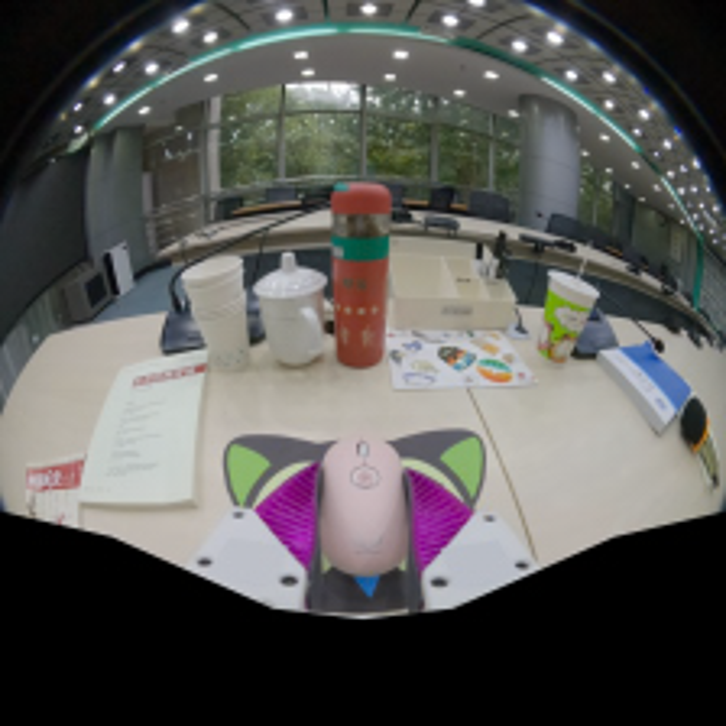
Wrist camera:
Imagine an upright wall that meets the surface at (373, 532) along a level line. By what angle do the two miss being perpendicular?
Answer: 20 degrees
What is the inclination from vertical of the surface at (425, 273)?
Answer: 47 degrees
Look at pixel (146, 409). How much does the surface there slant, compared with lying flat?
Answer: 1 degree
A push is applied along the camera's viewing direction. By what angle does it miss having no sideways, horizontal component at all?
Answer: 53 degrees
